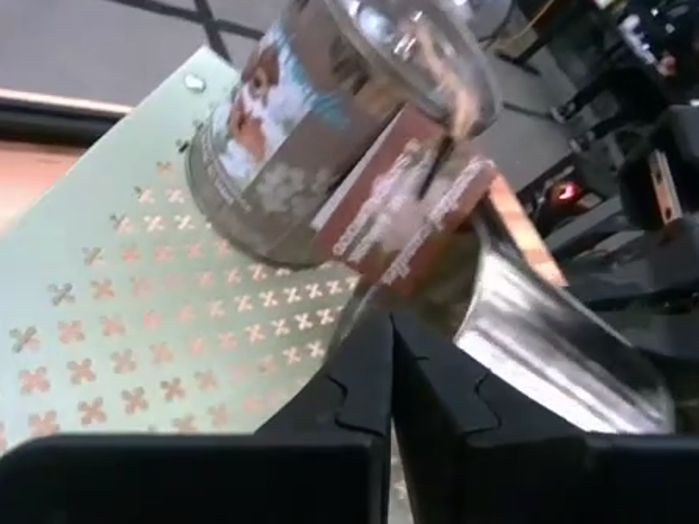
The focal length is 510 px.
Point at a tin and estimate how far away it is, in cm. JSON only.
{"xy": [335, 72], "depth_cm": 15.2}
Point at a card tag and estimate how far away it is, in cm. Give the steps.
Position in the image: (383, 227)
Edge pixels: (355, 169), (449, 238)
Size in the image = √((449 - 355)² + (238 - 169)²) = 117 px
Real size ≈ 3.7 cm
Depth = focal length × real size / size in the image = 510 × 3.7 / 117 = 16.1 cm
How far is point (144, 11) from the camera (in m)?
1.912
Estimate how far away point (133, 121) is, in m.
0.205
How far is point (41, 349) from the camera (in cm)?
13.8
